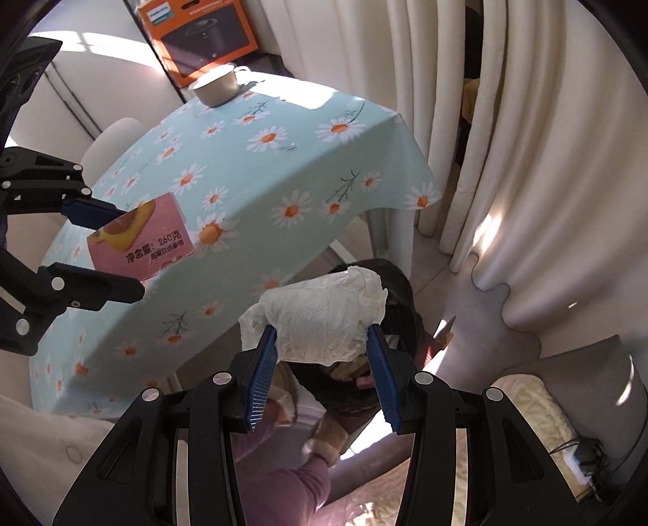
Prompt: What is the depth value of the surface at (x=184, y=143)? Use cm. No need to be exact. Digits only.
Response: 38

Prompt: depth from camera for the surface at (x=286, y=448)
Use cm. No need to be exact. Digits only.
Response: 73

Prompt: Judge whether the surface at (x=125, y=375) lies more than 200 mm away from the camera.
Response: yes

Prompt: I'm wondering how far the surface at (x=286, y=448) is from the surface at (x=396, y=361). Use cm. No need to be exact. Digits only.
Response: 90

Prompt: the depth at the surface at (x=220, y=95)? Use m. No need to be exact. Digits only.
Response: 0.40

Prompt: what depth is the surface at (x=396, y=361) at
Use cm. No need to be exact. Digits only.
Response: 9

